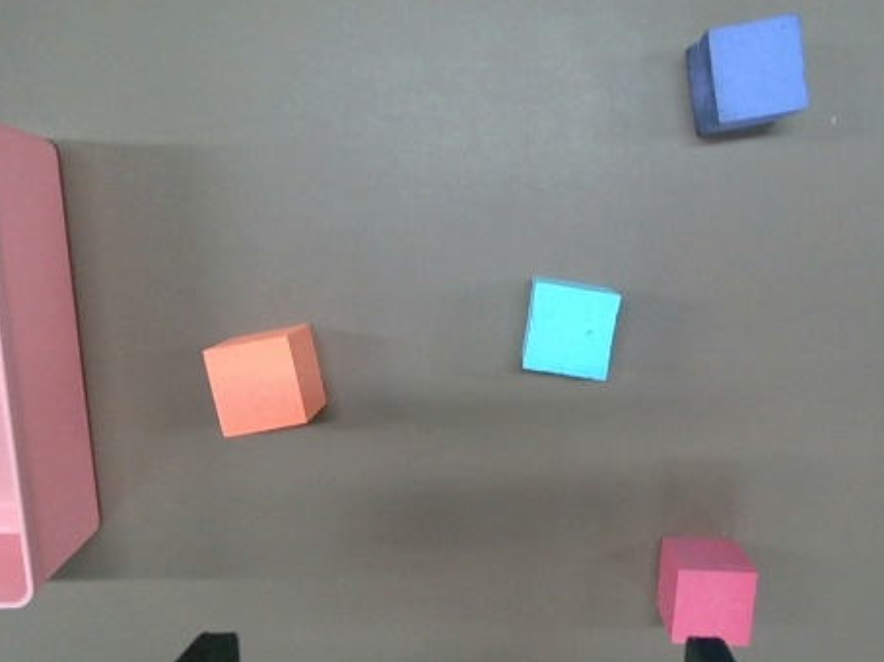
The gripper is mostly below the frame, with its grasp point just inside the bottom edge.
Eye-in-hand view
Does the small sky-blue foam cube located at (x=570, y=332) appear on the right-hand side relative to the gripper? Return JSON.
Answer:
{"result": true}
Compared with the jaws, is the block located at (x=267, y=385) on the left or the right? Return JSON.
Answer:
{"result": "left"}
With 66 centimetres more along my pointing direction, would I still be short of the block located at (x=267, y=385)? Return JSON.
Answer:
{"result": false}
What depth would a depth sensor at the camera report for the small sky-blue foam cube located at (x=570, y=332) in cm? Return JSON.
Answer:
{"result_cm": 50.8}
